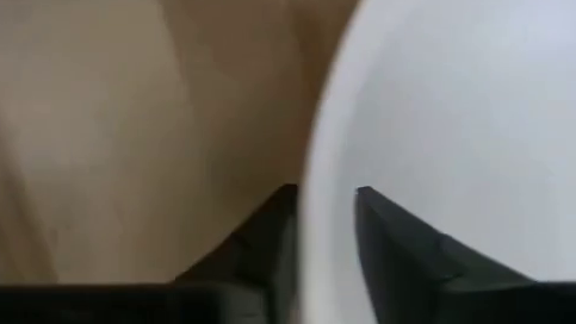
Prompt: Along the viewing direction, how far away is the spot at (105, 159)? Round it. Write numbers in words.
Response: ten centimetres

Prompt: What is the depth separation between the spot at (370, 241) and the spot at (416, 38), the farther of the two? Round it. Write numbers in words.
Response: three centimetres

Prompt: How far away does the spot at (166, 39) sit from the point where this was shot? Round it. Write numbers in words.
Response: ten centimetres

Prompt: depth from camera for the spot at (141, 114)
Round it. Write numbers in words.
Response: eleven centimetres

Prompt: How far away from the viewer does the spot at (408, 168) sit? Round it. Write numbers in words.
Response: twelve centimetres

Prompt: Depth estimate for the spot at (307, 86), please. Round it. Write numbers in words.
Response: twelve centimetres

